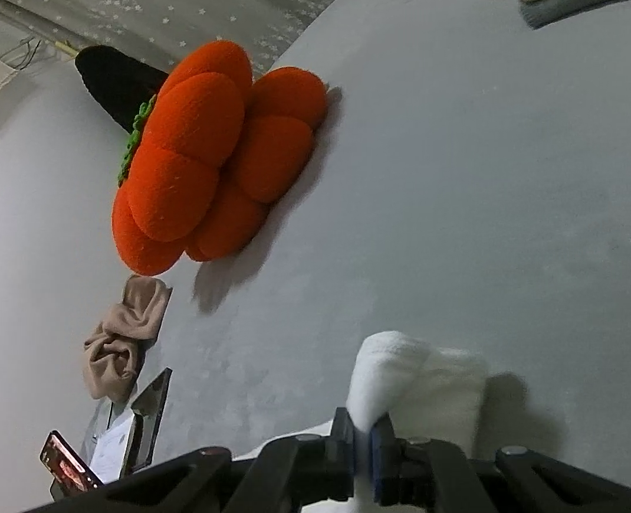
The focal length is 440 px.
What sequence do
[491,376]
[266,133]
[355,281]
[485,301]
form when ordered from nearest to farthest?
[491,376] → [485,301] → [355,281] → [266,133]

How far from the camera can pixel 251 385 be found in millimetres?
439

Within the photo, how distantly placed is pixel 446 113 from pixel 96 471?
87.3 centimetres

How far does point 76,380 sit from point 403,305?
5.925ft

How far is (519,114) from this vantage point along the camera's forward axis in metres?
0.303

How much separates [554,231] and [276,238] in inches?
15.74

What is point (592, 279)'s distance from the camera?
192mm

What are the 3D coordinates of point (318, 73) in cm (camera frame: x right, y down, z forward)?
(0.0, -39.0, 87.9)

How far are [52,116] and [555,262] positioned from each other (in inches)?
105.00

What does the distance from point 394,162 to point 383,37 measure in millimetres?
376

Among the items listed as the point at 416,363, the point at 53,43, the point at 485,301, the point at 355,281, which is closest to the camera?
the point at 416,363

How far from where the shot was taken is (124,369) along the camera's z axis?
0.890 meters

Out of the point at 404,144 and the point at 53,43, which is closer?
the point at 404,144

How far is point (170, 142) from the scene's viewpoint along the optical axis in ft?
1.756

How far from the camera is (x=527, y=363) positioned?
0.661 ft

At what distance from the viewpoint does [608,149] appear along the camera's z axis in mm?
218

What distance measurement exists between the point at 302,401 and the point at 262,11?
2.275m

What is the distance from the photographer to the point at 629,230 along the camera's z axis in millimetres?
184

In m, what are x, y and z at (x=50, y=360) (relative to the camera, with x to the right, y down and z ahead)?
(-1.162, 0.406, 1.612)

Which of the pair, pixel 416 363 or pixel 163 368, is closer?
pixel 416 363

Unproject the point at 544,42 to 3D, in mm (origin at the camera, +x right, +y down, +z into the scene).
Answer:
(194, -198, 319)

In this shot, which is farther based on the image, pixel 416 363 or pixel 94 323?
pixel 94 323

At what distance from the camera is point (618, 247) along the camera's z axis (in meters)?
0.186
